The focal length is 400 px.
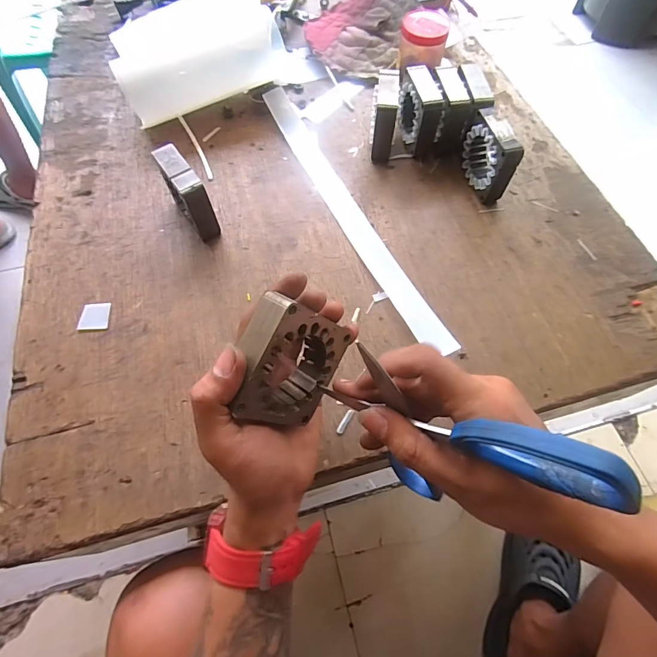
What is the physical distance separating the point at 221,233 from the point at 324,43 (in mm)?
354

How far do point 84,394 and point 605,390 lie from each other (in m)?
0.466

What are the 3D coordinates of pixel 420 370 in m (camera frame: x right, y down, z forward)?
(0.049, 0.021, 0.213)

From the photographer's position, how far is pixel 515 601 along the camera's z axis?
0.644 m

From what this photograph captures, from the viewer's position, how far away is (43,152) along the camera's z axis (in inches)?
18.85

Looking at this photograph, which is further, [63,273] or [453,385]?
[63,273]

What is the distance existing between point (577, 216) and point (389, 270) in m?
0.233

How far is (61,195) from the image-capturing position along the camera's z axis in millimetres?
453

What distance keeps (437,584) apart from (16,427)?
69.6cm

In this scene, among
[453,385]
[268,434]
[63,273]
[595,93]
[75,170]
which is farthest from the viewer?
[595,93]

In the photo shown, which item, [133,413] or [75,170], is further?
[75,170]

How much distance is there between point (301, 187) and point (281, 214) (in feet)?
0.154

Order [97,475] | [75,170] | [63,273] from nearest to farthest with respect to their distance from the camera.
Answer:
[97,475], [63,273], [75,170]

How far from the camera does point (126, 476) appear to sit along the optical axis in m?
0.336

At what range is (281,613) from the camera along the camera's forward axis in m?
0.281

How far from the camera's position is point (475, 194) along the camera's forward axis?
1.486 ft

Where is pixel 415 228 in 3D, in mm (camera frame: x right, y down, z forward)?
(97, -114, 435)

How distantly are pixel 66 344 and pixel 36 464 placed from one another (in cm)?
10.4

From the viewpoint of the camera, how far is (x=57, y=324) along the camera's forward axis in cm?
38.5

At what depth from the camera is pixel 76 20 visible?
61.1cm

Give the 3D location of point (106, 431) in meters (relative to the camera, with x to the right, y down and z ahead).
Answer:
(-0.189, 0.085, 0.349)

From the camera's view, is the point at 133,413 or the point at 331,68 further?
the point at 331,68

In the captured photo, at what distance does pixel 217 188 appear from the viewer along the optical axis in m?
0.459
